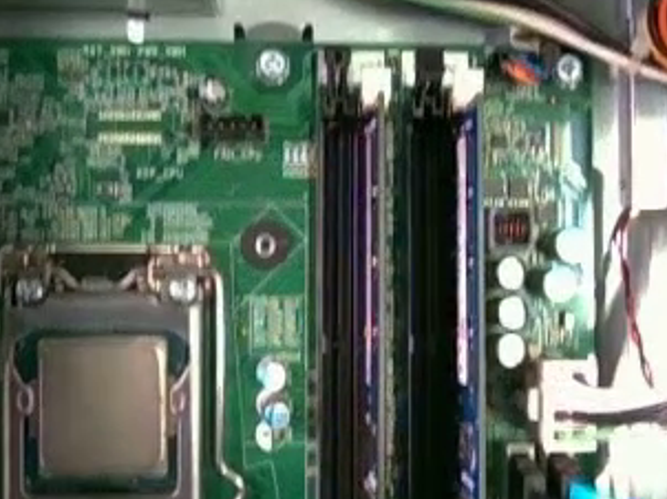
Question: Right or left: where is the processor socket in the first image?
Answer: left

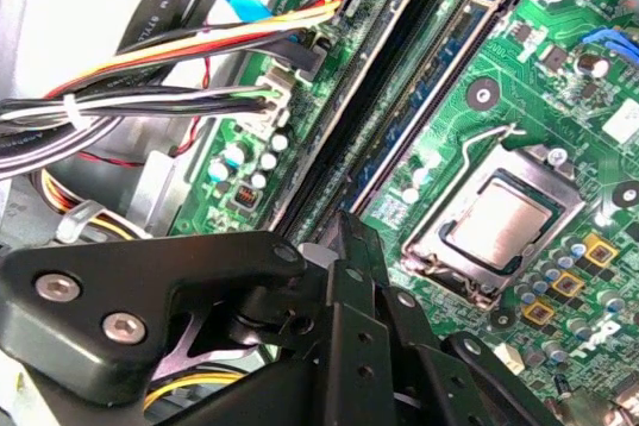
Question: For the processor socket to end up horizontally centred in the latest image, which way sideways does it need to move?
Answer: left

